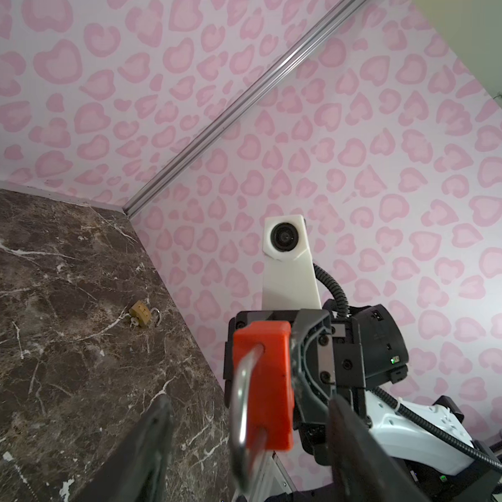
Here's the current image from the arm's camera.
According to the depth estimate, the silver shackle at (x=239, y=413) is 9 cm from the camera.
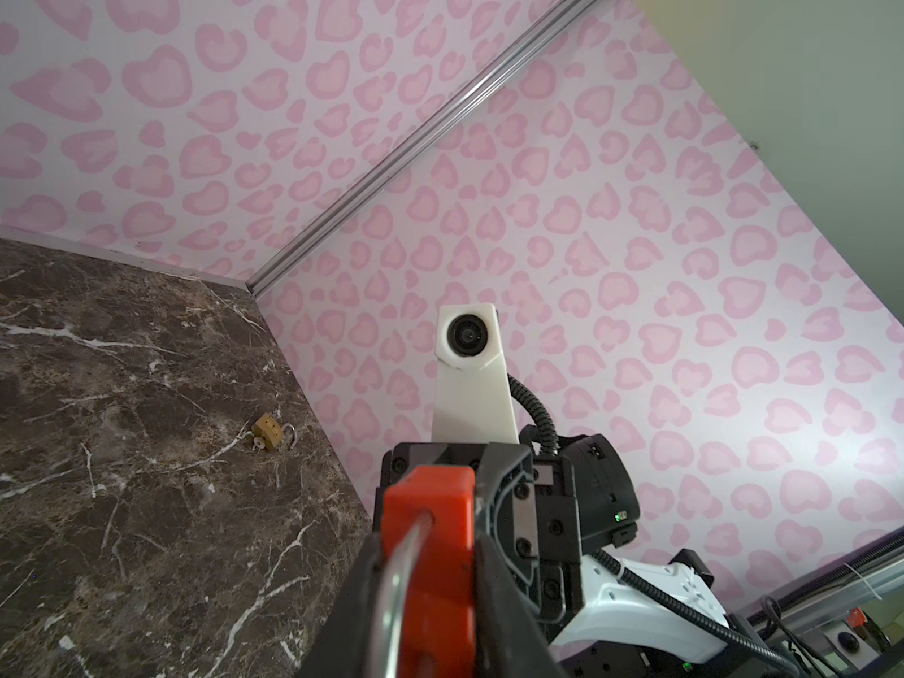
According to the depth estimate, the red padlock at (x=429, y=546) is 8 cm from the camera.
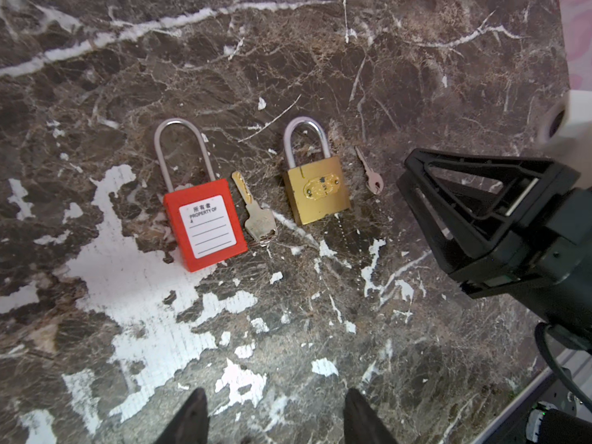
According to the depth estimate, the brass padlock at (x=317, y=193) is 20 cm from the camera.
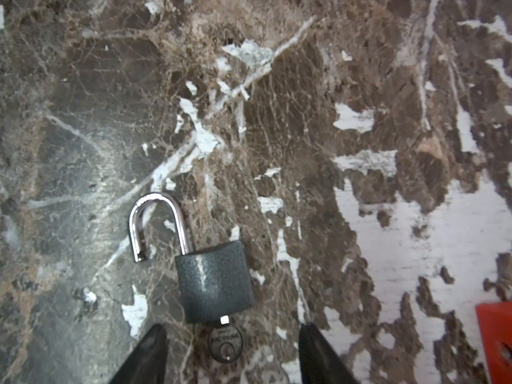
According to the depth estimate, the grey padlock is 12 cm from the camera.
